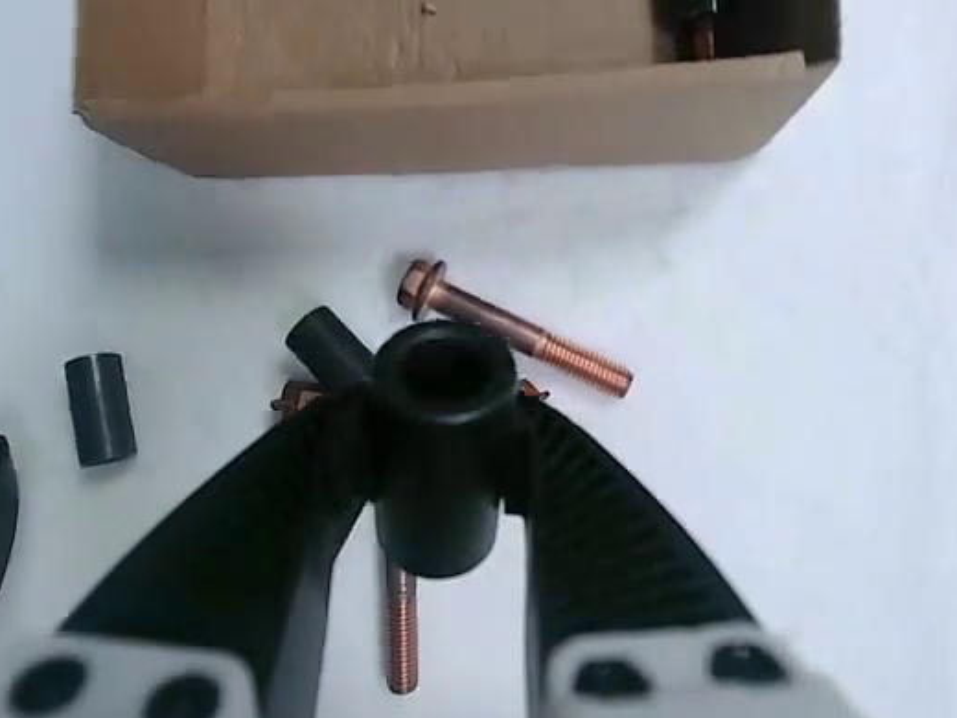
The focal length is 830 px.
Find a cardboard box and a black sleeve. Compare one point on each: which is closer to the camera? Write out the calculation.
Cardboard box: pixel (415, 118), depth ≈ 21.8 cm
Black sleeve: pixel (440, 448), depth ≈ 11.8 cm
Comparison: 11.8 < 21.8
Closer: black sleeve
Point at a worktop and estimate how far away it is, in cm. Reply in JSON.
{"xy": [895, 313], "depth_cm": 24.0}
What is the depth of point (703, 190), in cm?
25.4
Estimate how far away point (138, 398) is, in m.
0.277
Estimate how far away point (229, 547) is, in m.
0.096
